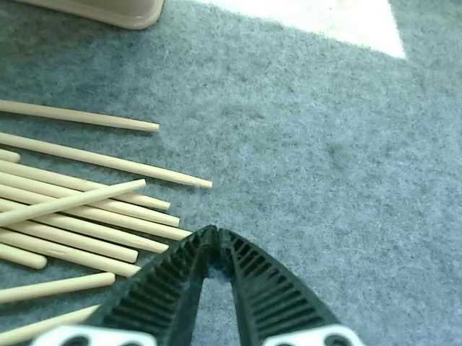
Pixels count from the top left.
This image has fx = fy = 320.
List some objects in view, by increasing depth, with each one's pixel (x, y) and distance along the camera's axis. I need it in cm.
wooden chopstick: [24, 333]; 13.0 cm
wooden chopstick: [54, 287]; 13.8 cm
wooden chopstick: [21, 256]; 14.0 cm
wooden chopstick: [15, 239]; 14.1 cm
wooden chopstick: [26, 213]; 14.3 cm
wooden chopstick: [56, 235]; 14.5 cm
wooden chopstick: [19, 195]; 14.8 cm
wooden chopstick: [22, 183]; 15.0 cm
wooden chopstick: [97, 231]; 15.1 cm
wooden chopstick: [14, 169]; 15.3 cm
wooden chopstick: [5, 155]; 15.5 cm
wooden chopstick: [43, 147]; 16.1 cm
wooden chopstick: [11, 107]; 16.3 cm

